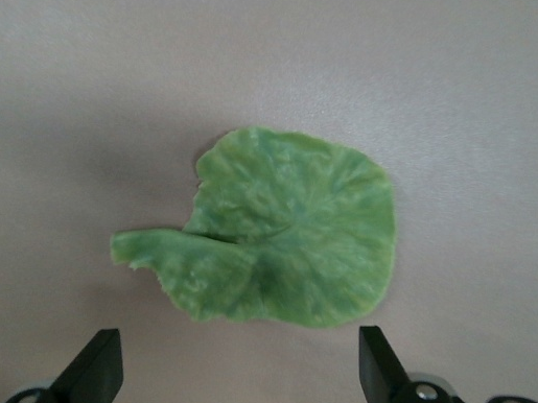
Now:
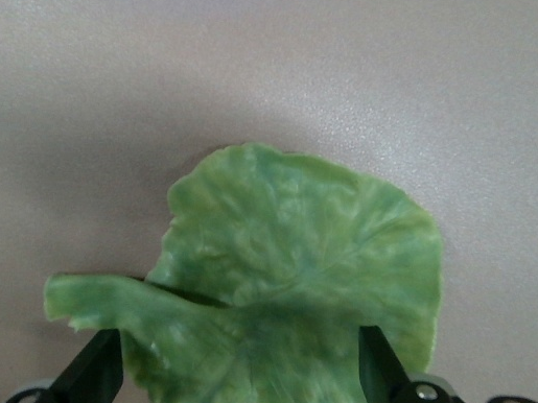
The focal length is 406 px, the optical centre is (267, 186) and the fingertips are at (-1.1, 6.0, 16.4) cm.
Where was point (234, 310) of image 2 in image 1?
[248, 247]
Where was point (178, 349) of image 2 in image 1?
[209, 276]
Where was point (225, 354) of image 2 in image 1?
[243, 275]
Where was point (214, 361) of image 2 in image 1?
[236, 281]
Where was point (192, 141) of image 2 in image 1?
[211, 127]
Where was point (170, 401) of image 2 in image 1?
[206, 312]
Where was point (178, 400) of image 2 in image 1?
[211, 310]
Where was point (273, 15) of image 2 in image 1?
[264, 33]
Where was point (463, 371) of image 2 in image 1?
[416, 283]
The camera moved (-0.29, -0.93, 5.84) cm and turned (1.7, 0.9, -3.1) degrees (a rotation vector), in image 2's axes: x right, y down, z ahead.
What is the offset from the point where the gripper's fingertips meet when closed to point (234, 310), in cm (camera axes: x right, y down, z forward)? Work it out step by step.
In image 1: (248, 247)
Lens distortion: small
With the camera's turn undone = (248, 247) rotated by (-1.7, -0.9, 3.1) degrees = (238, 258)
Disparity in y = 258 - 310 = -52 px
Pixels from centre = 258 - 186 = 72 px
Depth = (focal length × move down - pixels from centre × move ahead) / disparity = (406 × (-0.93) - 72 × 5.84) / (-52) = (-377.58 - 420.48) / (-52) = -798.06 / (-52) = 15.3 cm
Right of the camera = (x - centre x) × depth / focal length = (234 - 267) × 15.3 / 406 = -1.2 cm
Down from the camera = (y - centre y) × depth / focal length = (310 - 186) × 15.3 / 406 = 4.7 cm
From the fingertips = (right, down, depth) - fingertips = (-1.2, 4.7, 15.3) - (-1.1, 6.0, 16.4) = (-0.1, -1.3, -1.1) cm
Between the fingers? maybe
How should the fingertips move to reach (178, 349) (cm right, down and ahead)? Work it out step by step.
In image 1: (209, 276)
Lens distortion: small
With the camera's turn undone = (209, 276) rotated by (-1.7, -0.9, 3.1) degrees = (197, 285)
Disparity in y = 285 - 349 = -64 px
Pixels from centre = 285 - 186 = 99 px
Depth = (focal length × move down - pixels from centre × move ahead) / disparity = (406 × (-0.93) - 99 × 5.84) / (-64) = (-377.58 - 578.16) / (-64) = -955.74 / (-64) = 14.9 cm
Right of the camera = (x - centre x) × depth / focal length = (178 - 267) × 14.9 / 406 = -3.3 cm
Down from the camera = (y - centre y) × depth / focal length = (349 - 186) × 14.9 / 406 = 6.0 cm
From the fingertips = (right, down, depth) - fingertips = (-3.3, 6.0, 14.9) - (-1.1, 6.0, 16.4) = (-2.2, 0.0, -1.5) cm
Between the fingers? maybe
